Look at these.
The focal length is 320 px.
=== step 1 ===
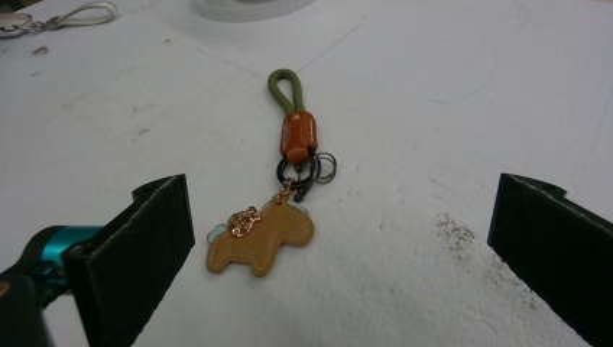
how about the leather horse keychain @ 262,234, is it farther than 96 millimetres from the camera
yes
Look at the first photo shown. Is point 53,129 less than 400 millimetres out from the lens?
yes
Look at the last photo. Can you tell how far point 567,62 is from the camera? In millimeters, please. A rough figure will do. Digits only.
232
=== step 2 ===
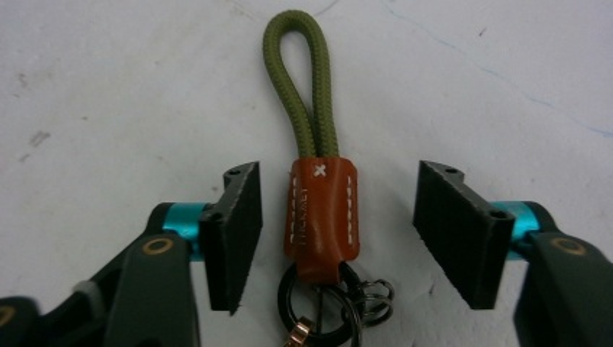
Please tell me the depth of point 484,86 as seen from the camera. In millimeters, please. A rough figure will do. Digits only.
117
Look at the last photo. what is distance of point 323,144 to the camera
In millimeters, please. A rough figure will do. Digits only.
111
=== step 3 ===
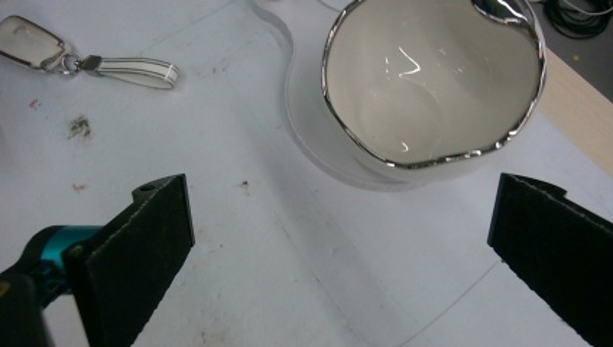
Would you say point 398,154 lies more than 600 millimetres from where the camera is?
no
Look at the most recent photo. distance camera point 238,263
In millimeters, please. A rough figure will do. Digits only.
236
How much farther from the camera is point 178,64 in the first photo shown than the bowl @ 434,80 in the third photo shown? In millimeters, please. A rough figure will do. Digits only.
44
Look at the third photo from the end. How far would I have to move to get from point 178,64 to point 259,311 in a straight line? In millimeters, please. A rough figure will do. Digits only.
245
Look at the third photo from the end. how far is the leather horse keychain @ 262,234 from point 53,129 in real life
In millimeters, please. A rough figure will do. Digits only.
216
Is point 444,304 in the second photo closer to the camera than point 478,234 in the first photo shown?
yes
